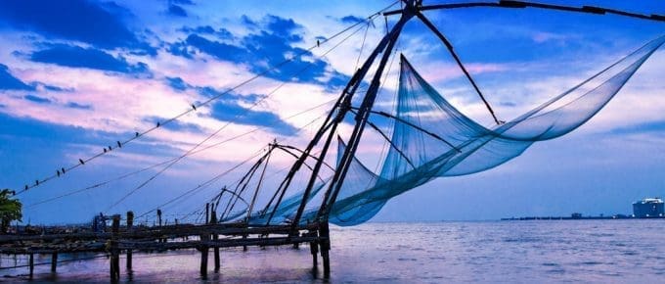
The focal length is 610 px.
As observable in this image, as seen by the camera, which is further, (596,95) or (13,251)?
(13,251)

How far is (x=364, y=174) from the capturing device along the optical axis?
671 inches

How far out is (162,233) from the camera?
14.5 m

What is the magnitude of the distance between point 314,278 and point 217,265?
4.37m

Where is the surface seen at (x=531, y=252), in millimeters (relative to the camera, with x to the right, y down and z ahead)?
(10078, 5571, 31062)

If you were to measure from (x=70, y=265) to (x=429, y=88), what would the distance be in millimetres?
16551

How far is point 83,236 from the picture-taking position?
1399cm

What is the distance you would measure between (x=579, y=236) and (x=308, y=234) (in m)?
44.4

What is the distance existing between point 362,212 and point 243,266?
687cm

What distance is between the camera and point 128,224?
15195 mm

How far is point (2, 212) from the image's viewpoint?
22156 millimetres

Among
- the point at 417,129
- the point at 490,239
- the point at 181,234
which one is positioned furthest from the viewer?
the point at 490,239

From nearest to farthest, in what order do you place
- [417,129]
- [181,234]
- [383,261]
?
1. [417,129]
2. [181,234]
3. [383,261]

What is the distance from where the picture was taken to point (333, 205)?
13750mm

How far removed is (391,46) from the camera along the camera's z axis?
34.9 feet

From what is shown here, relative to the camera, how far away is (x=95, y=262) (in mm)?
23172

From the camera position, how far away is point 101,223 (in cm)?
3259

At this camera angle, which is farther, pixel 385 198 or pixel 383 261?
pixel 383 261

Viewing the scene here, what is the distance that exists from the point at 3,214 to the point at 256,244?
13.3 meters

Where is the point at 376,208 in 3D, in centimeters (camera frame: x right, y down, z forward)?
(103, 157, 1456)

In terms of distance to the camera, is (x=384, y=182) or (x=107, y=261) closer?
(x=384, y=182)

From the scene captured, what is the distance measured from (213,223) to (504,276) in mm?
8748

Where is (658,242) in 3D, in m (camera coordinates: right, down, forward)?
(21.73, 6.68, 40.88)
